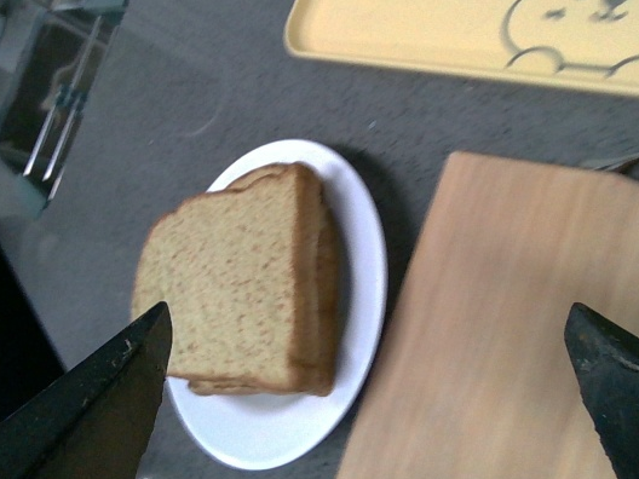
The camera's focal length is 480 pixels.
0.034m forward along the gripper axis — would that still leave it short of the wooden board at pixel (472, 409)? yes
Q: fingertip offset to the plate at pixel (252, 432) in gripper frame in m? Looks like 0.045m to the left, 0.172m down and 0.093m forward.
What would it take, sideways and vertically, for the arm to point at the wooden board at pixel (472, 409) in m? Move the gripper 0.058m to the right and 0.107m down.
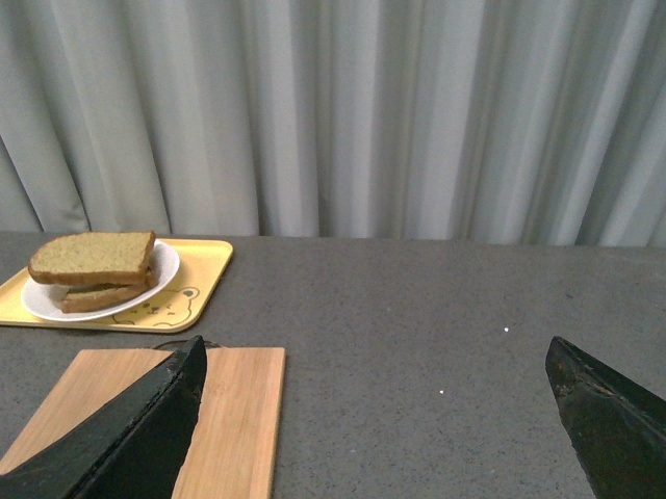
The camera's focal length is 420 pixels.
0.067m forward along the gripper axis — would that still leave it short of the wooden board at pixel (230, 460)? yes
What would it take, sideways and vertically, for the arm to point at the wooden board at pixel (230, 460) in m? Move the gripper 0.097m to the left and 0.260m down.
